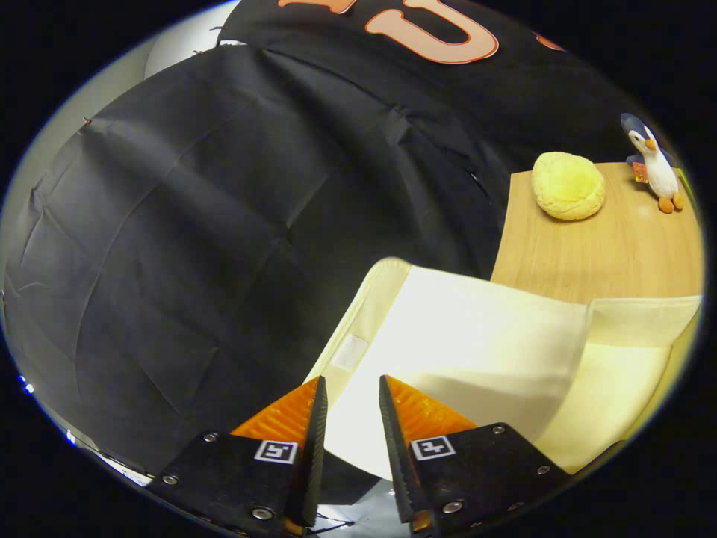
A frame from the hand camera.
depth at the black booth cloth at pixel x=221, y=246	51 cm
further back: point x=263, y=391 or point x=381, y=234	point x=381, y=234
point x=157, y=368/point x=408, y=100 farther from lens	point x=408, y=100
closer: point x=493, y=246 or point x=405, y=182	point x=405, y=182
